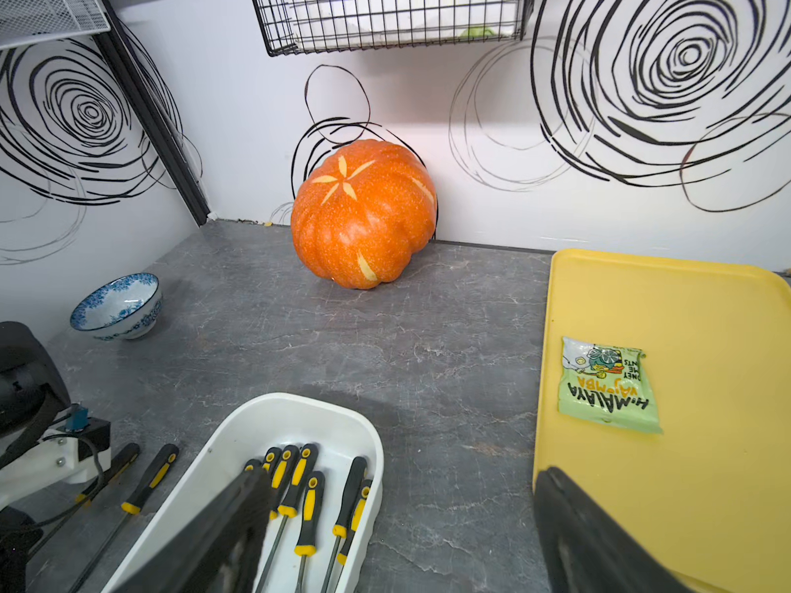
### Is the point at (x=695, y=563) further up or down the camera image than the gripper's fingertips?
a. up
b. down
b

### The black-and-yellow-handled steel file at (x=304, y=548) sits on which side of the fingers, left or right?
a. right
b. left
b

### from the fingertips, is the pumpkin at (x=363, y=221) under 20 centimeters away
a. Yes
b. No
b

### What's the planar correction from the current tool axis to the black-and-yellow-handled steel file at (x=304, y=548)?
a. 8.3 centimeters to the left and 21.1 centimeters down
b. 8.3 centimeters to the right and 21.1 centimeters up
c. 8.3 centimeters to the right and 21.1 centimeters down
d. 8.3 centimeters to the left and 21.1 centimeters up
a

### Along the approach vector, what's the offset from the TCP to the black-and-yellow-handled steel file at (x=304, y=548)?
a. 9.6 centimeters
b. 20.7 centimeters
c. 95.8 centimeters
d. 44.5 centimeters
a

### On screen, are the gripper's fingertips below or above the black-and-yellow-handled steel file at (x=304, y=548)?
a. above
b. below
a

